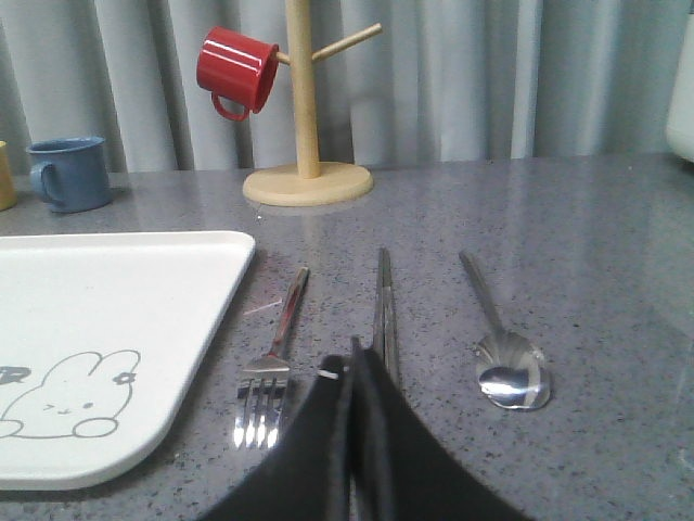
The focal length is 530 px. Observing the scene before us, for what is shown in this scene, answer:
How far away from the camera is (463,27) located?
625mm

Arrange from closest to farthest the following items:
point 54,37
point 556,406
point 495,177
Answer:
point 556,406, point 495,177, point 54,37

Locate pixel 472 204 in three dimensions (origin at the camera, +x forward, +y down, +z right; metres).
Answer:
(0.531, -0.043, 0.128)

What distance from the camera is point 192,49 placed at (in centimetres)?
64.3

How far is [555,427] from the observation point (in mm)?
239

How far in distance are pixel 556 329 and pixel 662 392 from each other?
0.07 m

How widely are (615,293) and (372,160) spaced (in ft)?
1.32

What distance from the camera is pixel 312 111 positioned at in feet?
1.92

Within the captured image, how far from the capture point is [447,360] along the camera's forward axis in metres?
0.29

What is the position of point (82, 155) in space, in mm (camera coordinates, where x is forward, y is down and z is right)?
(553, -95, -268)

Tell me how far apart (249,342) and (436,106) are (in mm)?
463

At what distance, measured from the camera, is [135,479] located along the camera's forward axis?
22.3 centimetres

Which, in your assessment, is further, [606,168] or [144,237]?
[606,168]

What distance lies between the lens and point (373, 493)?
0.226 ft

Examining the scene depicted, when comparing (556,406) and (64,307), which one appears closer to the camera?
(556,406)

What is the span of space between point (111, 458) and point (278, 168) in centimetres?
47.6

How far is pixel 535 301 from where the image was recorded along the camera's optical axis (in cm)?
34.5

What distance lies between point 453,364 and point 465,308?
0.201ft

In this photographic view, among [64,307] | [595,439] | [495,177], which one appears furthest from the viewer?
[495,177]

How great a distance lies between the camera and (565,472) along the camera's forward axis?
215mm

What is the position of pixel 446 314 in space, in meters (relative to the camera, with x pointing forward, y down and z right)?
(0.334, 0.041, 0.064)

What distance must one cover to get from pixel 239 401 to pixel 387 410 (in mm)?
192
